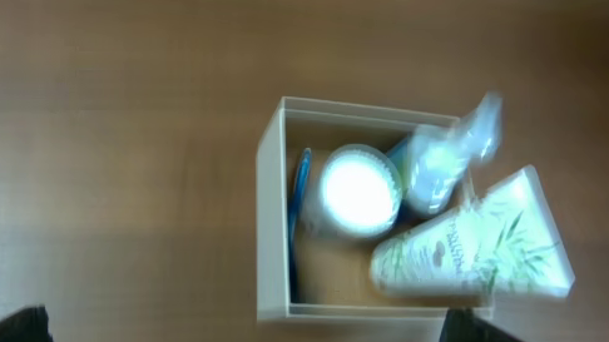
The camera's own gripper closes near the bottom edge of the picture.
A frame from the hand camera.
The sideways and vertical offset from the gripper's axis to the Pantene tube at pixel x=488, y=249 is 17 cm to the right and 10 cm down.
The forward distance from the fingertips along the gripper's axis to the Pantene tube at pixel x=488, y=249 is 17 cm.
